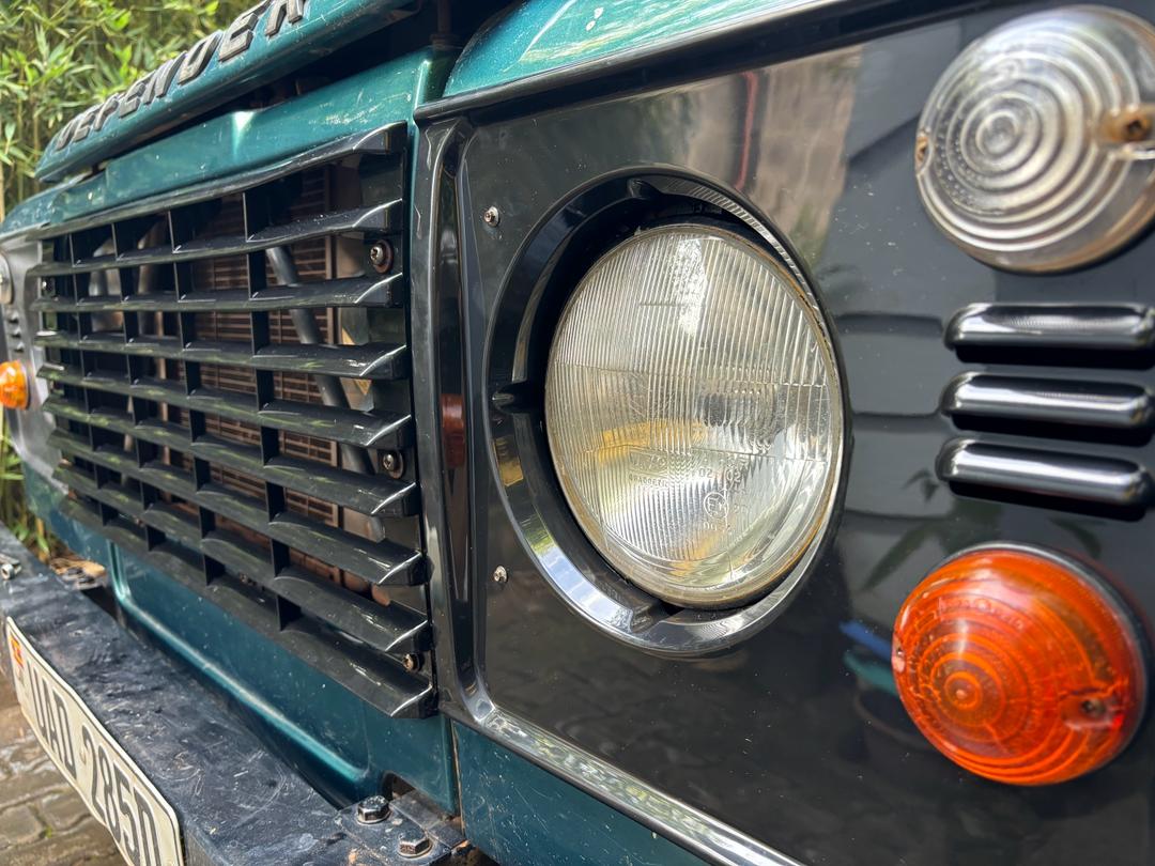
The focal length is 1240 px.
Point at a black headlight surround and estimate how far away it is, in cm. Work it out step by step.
Position in the image: (527, 418)
Edge pixels: (586, 189), (631, 644)
Apparent size = √((631 - 586)² + (644 - 189)²) = 457 px
True size ≈ 22.1 cm
Depth = focal length · true size / apparent size = 1240 · 22.1 / 457 = 60.0 cm
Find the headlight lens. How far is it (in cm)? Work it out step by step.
Position in the image: (694, 415)
Edge pixels: (670, 228), (719, 605)
Apparent size = √((719 - 670)² + (605 - 228)²) = 380 px
True size ≈ 16.9 cm
Depth = focal length · true size / apparent size = 1240 · 16.9 / 380 = 55.1 cm
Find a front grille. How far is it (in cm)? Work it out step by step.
Position in the image: (251, 402)
Edge pixels: (187, 194), (386, 711)
Apparent size = √((386 - 187)² + (711 - 194)²) = 554 px
True size ≈ 35.6 cm
Depth = focal length · true size / apparent size = 1240 · 35.6 / 554 = 79.7 cm
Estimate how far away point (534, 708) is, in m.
0.630
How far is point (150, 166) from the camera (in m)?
0.908
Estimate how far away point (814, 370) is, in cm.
51.0
